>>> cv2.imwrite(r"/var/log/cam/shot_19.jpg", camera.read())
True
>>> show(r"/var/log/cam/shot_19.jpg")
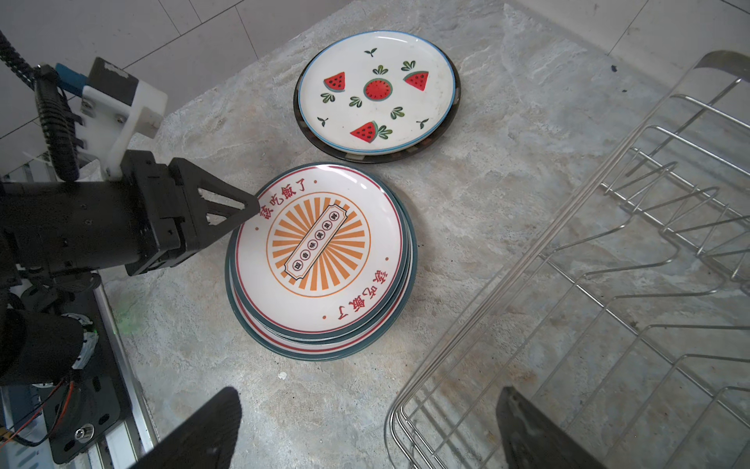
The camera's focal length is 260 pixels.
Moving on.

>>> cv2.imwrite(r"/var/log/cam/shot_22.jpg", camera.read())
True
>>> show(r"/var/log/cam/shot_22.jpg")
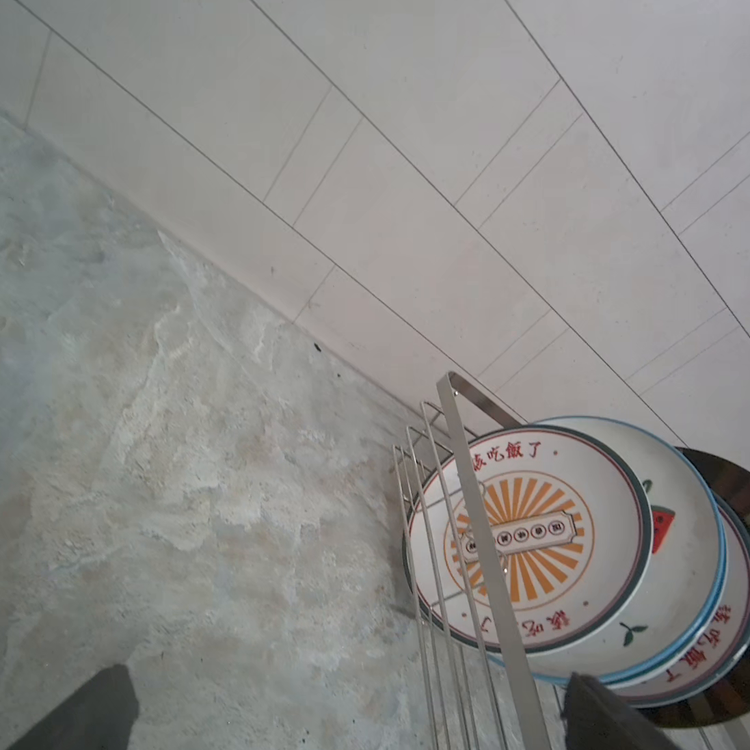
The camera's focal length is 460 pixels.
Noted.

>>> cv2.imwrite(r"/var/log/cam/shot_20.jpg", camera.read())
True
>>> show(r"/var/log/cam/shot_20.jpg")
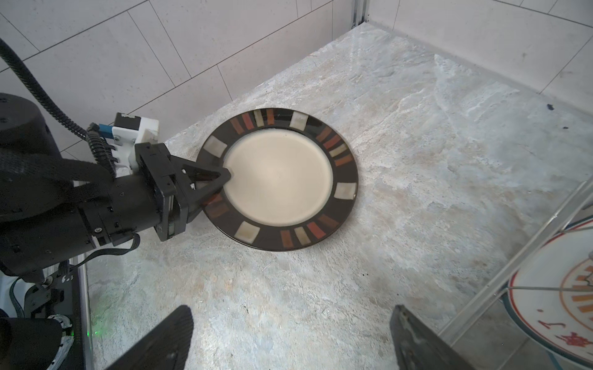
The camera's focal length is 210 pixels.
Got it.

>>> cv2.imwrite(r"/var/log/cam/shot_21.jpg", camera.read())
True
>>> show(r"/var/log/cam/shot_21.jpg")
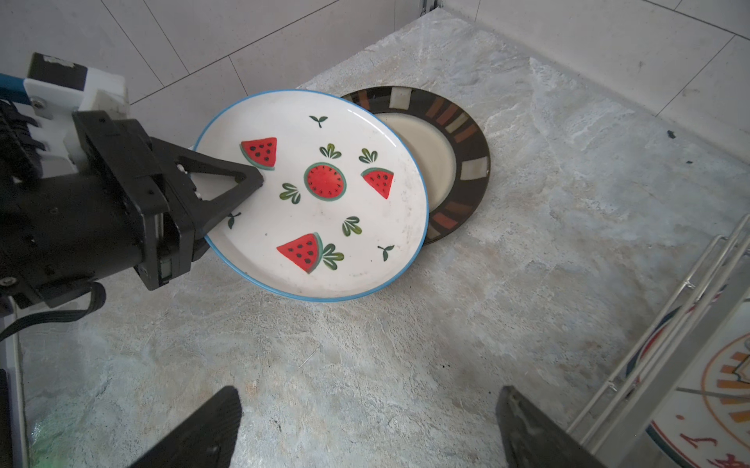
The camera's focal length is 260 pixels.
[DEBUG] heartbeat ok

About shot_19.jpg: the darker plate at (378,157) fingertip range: 27 cm
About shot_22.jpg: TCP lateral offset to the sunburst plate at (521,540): Right by 14 cm
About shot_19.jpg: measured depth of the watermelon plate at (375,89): 36 cm
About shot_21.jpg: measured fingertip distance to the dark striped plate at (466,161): 27 cm
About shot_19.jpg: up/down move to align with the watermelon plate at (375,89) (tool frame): Up by 11 cm
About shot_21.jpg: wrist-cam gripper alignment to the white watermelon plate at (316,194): Left by 4 cm, then up by 2 cm
